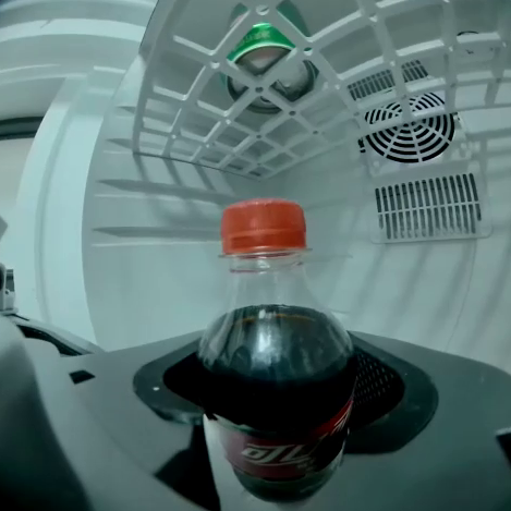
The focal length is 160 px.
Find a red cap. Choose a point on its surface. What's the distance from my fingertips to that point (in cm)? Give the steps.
Where the fingertips would meet: pixel (268, 329), depth ≈ 10.7 cm
Red cap: pixel (259, 224), depth ≈ 6.7 cm
Ahead = object depth − fingertip depth = 6.7 − 10.7 = -4.0 cm
Right of the fingertips ≈ -0.1 cm
Down from the fingertips ≈ -6.4 cm
Distance = √(ahead² + right² + down²) = √((-4.0)² + (-0.1)² + (-6.4)²) = 7.5 cm
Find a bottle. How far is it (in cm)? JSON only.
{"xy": [276, 357], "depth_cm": 6.4}
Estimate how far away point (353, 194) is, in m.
0.15
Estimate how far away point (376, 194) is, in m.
0.13
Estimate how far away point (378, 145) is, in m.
0.12
